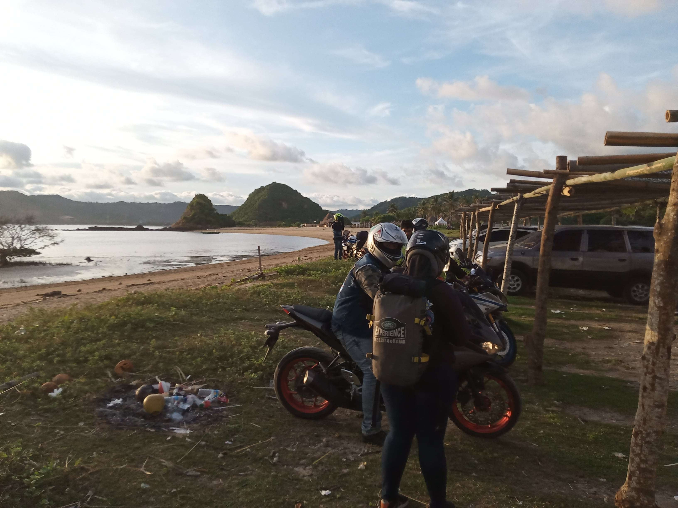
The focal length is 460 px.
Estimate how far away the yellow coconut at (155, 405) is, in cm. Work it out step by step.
Opposite edges: (143, 403), (165, 403)
Physical size ≈ 19.4 cm
Size in pixels = 165 - 143 = 22 px
Depth = focal length · physical size / size in pixels = 460 · 19.4 / 22 = 405.6 cm
